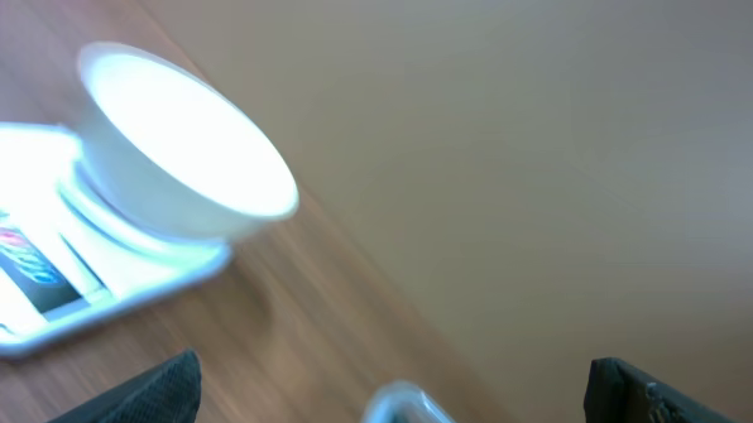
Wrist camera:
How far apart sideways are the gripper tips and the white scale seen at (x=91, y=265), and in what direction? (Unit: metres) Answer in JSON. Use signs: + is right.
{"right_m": -0.197}
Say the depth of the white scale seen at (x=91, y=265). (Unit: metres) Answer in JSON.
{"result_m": 0.258}
